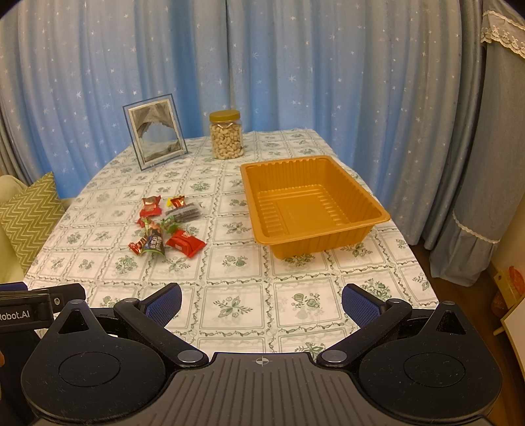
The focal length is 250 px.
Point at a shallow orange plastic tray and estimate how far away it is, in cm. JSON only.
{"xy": [305, 204], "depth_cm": 50.9}
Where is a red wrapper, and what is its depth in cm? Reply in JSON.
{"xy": [183, 242], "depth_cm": 40.5}
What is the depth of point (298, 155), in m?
0.709
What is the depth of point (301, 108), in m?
0.914
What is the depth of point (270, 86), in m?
0.902
